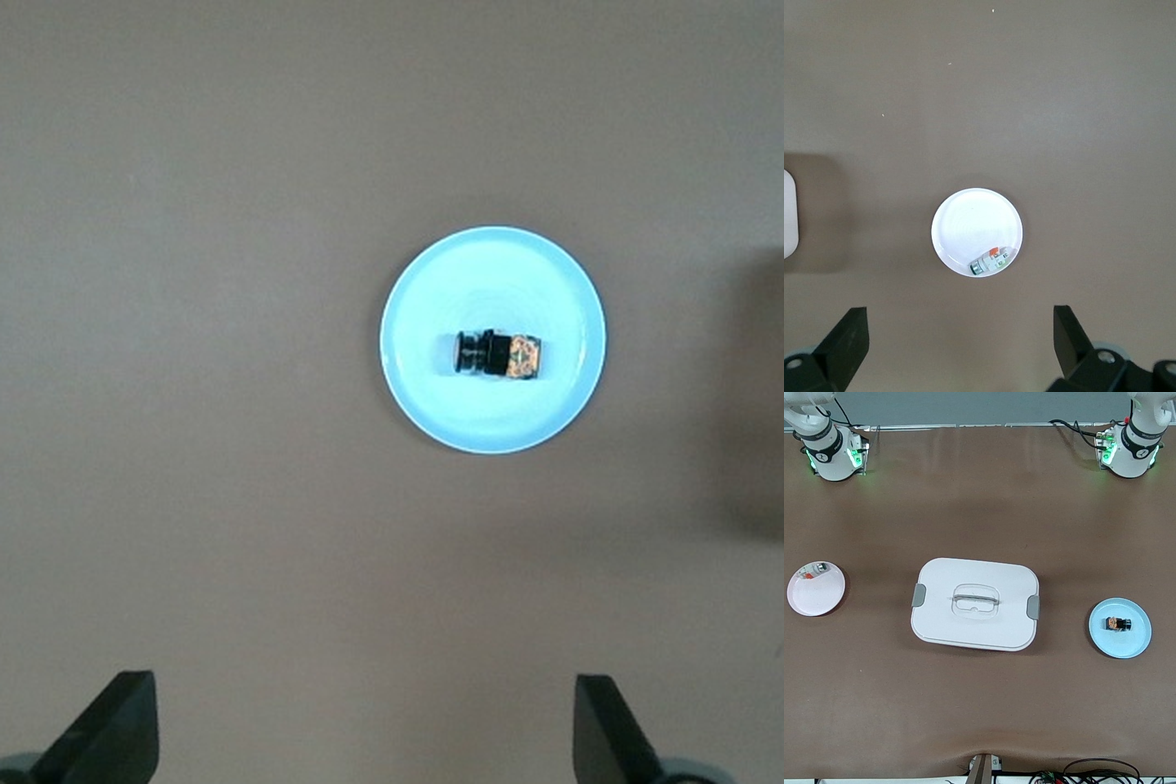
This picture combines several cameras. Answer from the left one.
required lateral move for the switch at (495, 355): right
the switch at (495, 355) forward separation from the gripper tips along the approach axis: 41.9 centimetres
